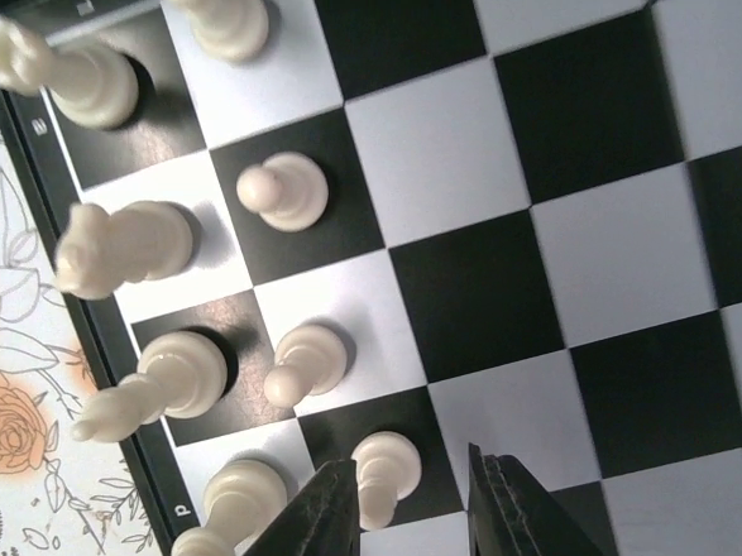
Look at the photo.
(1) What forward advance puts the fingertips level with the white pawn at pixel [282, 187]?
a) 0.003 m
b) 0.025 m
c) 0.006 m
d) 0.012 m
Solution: b)
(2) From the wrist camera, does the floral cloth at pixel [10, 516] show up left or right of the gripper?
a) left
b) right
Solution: a)
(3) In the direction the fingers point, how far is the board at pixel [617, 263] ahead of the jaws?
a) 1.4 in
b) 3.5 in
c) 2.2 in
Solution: a)
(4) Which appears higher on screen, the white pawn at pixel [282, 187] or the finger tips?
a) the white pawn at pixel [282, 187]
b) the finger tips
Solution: a)
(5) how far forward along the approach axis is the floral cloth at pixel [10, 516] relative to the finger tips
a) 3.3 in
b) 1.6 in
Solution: b)
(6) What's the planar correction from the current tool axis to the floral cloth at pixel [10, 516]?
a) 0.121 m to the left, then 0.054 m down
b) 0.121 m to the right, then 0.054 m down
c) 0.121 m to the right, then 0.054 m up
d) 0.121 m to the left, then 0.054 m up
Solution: a)
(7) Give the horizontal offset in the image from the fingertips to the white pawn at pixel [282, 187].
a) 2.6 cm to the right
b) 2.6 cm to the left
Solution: b)
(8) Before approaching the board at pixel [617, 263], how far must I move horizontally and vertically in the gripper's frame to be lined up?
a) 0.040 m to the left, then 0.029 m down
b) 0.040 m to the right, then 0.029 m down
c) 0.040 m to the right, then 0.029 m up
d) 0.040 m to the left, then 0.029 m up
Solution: c)
